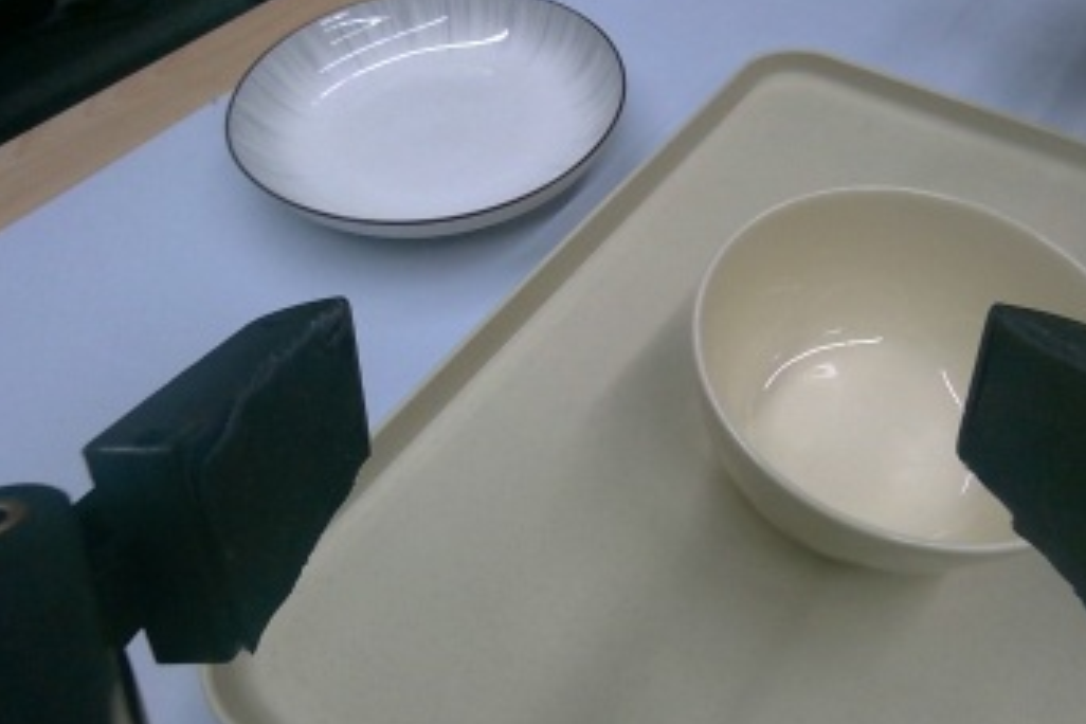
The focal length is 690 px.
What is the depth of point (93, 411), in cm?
25.8
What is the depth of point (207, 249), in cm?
30.5
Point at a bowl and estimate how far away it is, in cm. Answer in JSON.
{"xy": [427, 109], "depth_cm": 35.3}
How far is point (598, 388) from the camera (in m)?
0.256
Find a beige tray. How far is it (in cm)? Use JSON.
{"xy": [554, 601], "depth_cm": 21.2}
